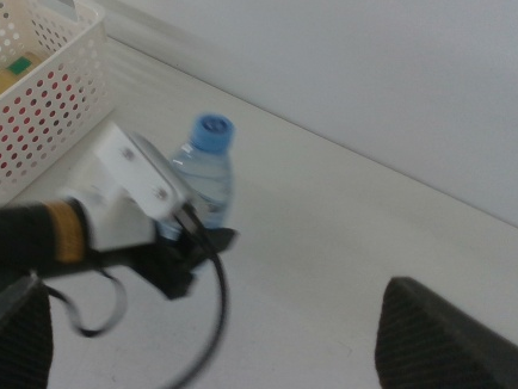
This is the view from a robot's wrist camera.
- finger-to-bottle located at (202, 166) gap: 30 cm
